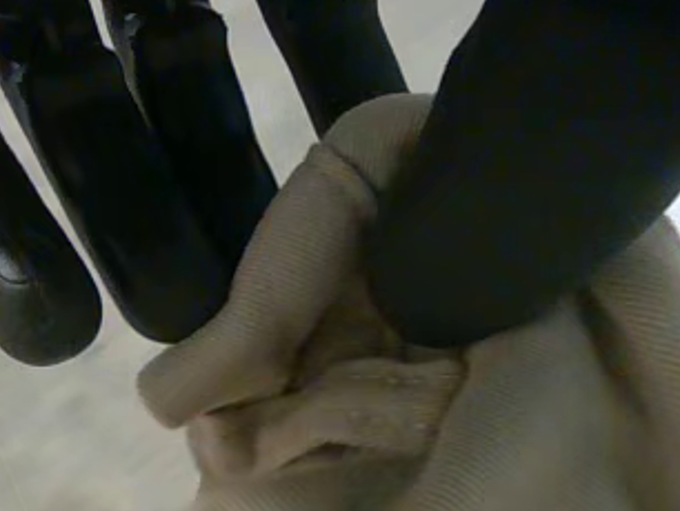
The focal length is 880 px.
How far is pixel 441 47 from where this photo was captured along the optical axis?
2.823 feet

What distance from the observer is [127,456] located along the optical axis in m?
0.627

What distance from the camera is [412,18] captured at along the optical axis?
85.1 centimetres

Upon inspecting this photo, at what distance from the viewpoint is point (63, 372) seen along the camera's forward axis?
62.3 centimetres
